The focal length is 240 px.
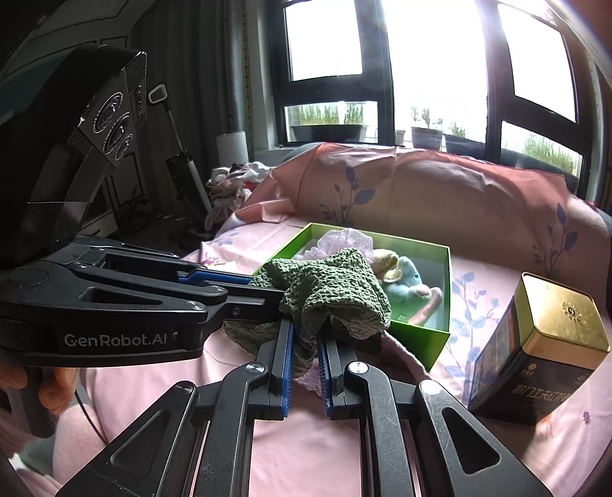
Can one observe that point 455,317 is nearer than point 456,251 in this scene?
Yes

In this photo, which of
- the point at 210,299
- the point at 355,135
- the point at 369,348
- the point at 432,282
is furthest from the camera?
the point at 355,135

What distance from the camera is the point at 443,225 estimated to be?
498 millimetres

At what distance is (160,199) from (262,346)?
250.4 cm

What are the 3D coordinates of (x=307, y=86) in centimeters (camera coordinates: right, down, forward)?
(2.0, -101.9, 109.9)

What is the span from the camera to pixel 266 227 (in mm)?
618

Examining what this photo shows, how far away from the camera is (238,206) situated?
719 mm

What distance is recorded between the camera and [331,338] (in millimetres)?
97

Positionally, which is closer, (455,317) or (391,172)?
(455,317)

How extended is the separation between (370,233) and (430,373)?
0.26 m

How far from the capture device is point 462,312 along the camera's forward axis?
32.0 cm

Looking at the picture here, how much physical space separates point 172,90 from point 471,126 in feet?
6.78

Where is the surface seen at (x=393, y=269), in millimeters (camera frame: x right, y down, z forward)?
(123, 10, 311)

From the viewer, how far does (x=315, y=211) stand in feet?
2.29

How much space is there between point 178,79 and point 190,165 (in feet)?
2.88

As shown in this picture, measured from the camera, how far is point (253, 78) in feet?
3.51

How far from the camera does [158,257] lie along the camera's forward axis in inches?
4.69
